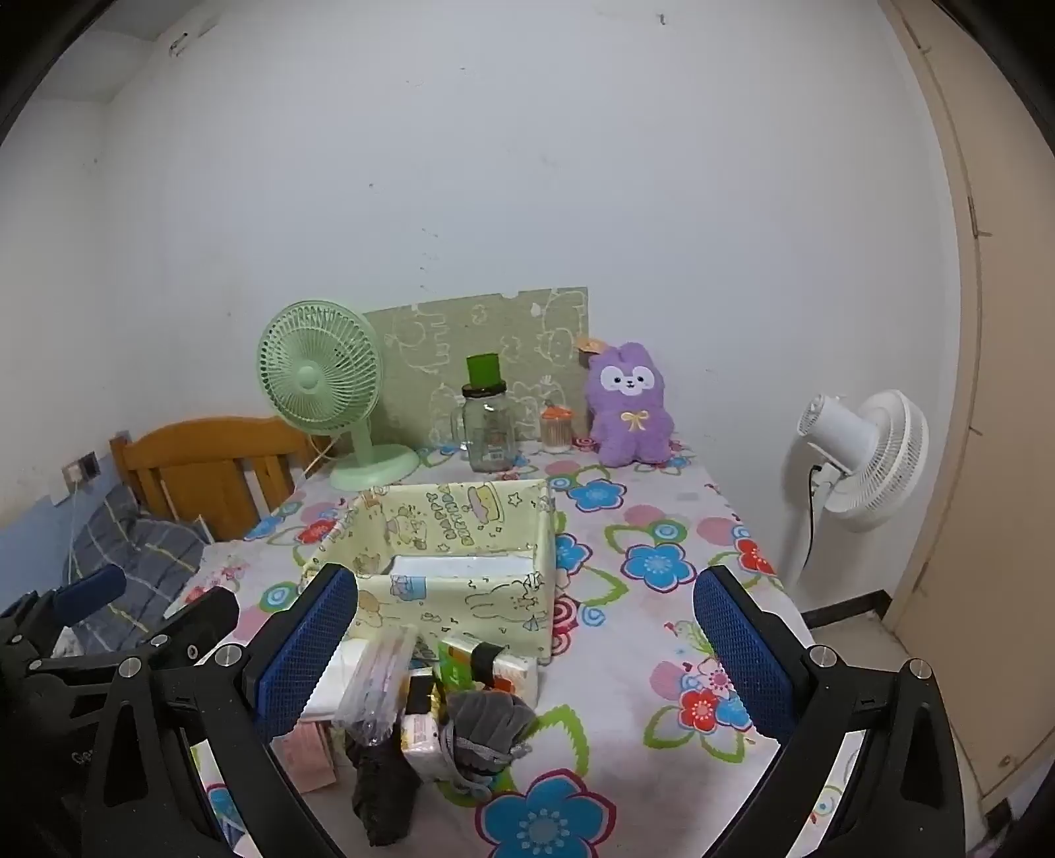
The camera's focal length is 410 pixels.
If a person has spotted the white fan seen at (874, 451), is looking rightward in the picture the right advice for finding the green fan seen at (316, 352)?
Answer: no
To wedge a folded napkin into the gap between the white fan seen at (874, 451) and the purple plush rabbit, which side of the white fan seen at (874, 451) should it go against, from the camera's view: left or right?
Answer: left
Which side of the green fan seen at (316, 352) is the purple plush rabbit on, right or left?
Answer: right
